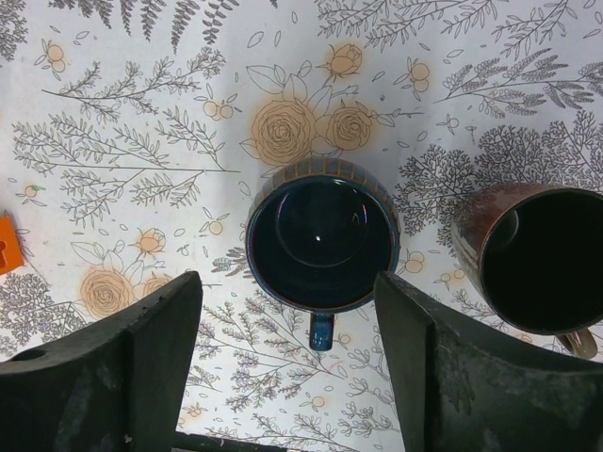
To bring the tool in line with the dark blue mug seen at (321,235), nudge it right.
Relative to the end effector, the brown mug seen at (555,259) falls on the right.
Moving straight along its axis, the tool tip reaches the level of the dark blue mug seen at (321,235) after three inches.
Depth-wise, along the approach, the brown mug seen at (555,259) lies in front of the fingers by two inches.
